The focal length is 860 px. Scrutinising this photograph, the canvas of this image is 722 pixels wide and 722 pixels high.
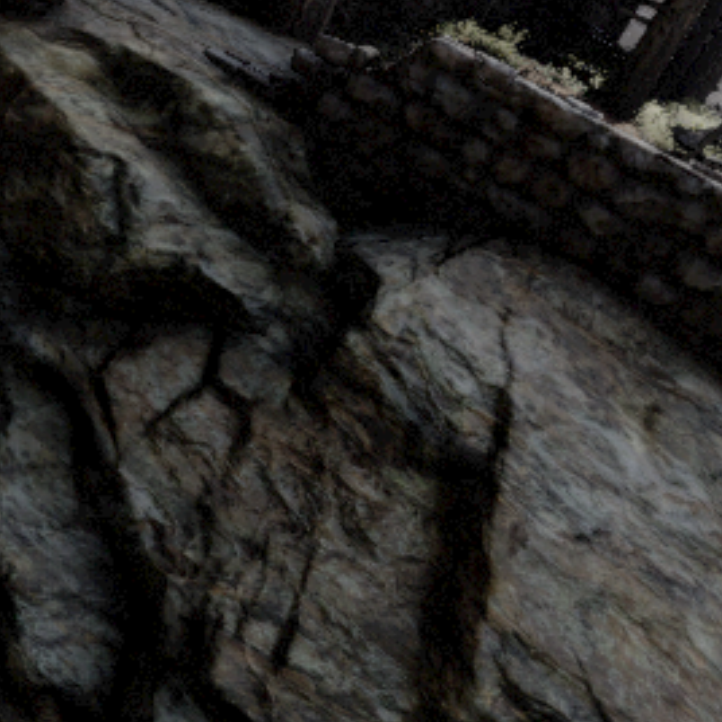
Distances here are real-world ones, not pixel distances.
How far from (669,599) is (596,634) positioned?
402mm

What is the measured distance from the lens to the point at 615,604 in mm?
3965

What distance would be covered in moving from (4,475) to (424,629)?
217 cm

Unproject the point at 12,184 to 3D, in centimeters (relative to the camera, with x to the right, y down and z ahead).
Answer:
(-189, -96, 437)

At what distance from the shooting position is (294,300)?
4.70 m

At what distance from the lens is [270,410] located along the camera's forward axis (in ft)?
14.4

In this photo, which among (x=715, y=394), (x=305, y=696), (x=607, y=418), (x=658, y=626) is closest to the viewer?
(x=305, y=696)

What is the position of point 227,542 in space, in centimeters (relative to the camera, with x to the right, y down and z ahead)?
(-65, 86, 405)

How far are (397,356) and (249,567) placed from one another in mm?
1257

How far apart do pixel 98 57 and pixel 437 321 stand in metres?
2.34

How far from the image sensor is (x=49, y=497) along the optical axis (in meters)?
4.17

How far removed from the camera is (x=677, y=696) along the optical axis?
384cm

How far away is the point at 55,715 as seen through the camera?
3.84 meters

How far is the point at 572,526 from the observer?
4.10m

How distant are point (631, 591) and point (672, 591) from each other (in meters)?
0.19

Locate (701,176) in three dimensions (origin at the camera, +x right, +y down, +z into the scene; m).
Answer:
(1.61, -0.91, 4.71)

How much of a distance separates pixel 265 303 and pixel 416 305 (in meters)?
0.78

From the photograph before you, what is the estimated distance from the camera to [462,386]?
14.4ft

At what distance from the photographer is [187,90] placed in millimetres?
4708

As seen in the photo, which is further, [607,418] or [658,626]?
[607,418]

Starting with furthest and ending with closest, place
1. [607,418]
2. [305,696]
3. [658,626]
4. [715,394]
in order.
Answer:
[715,394]
[607,418]
[658,626]
[305,696]

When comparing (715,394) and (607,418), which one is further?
(715,394)
